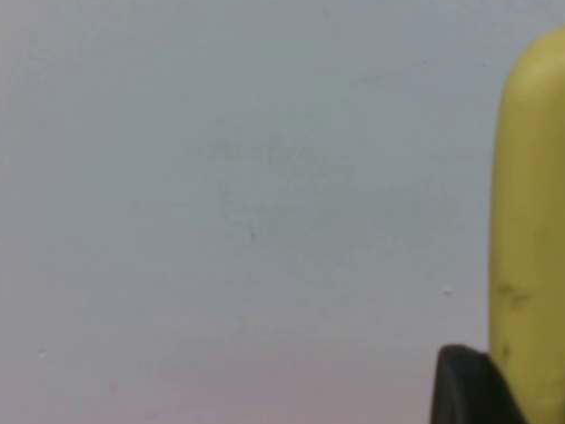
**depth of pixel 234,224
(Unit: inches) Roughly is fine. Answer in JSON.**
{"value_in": 11}

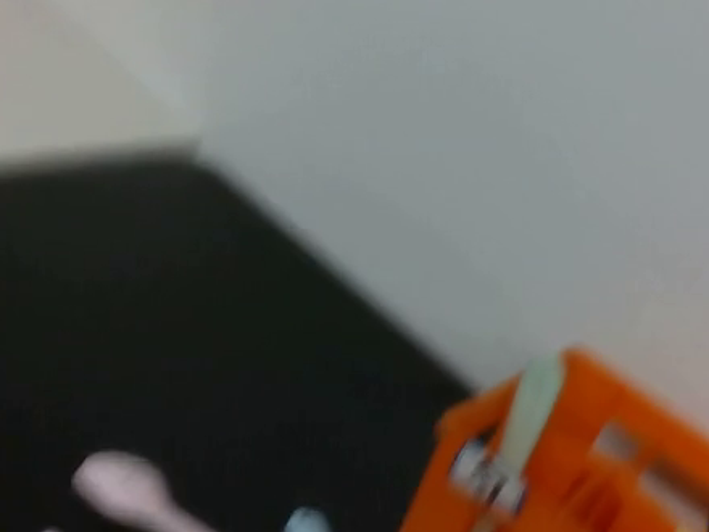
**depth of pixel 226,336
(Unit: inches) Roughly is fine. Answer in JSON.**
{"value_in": 27}

